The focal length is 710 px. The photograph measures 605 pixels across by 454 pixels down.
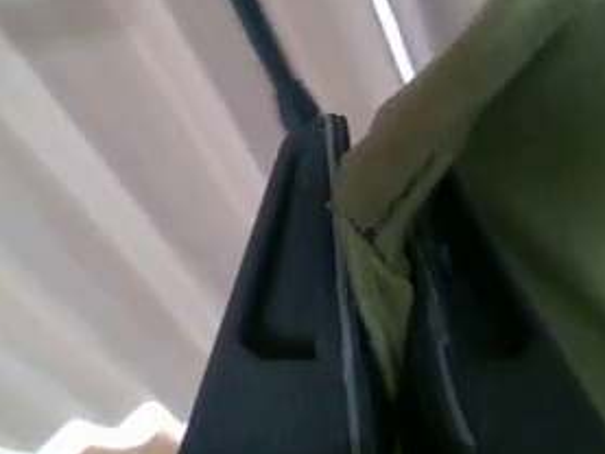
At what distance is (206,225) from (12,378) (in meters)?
0.493

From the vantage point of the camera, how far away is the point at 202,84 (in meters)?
0.851

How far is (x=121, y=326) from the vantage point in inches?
46.08

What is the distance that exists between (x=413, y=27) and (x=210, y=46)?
9.37 inches

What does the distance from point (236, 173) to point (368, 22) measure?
277 mm

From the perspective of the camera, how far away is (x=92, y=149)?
2.946 ft

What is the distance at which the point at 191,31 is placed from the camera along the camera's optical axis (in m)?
0.796

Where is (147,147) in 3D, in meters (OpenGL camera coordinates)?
(-0.199, 0.104, -0.908)

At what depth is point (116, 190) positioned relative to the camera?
0.954m

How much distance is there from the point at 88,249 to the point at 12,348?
0.915 ft

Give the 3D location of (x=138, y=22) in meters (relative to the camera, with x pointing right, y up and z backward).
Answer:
(-0.183, 0.229, -0.778)

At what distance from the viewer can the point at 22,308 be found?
3.619 feet

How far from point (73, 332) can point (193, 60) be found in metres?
0.555

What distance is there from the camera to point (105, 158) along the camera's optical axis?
91.0cm

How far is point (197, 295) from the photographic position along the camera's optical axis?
113.8 centimetres

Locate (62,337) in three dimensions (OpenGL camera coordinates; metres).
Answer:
(-0.389, -0.176, -1.168)

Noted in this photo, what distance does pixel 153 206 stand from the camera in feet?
3.230
